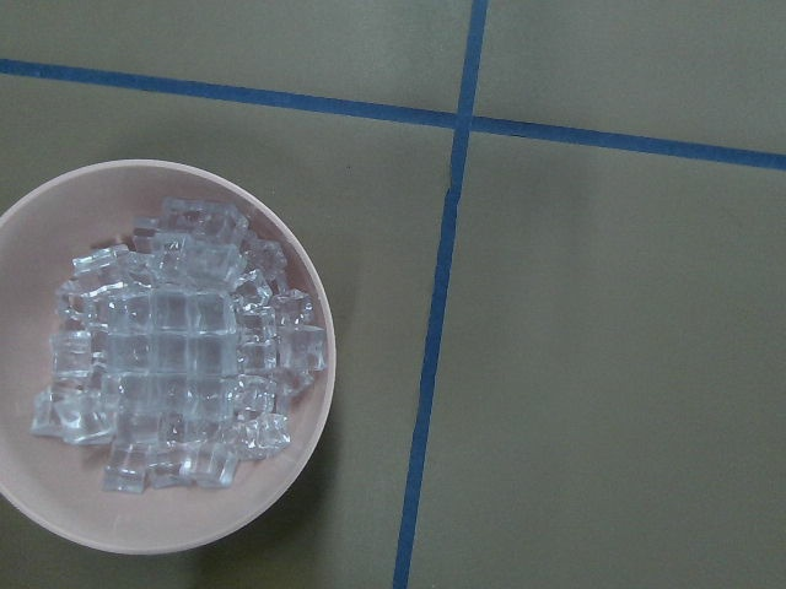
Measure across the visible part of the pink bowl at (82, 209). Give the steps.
Real size ≈ 19.8 cm
Edges: (167, 162), (167, 551)
Apparent size = 551 - 162 = 389 px
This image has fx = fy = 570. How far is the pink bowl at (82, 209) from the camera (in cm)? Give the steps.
Distance from the camera = focal length · real size / apparent size = 570 · 19.8 / 389 = 29.0 cm
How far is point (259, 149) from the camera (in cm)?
38.1
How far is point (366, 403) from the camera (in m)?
0.382
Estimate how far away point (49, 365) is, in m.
0.342
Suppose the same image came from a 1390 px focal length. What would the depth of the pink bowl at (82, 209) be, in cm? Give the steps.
Distance from the camera = focal length · real size / apparent size = 1390 · 19.8 / 389 = 70.8 cm
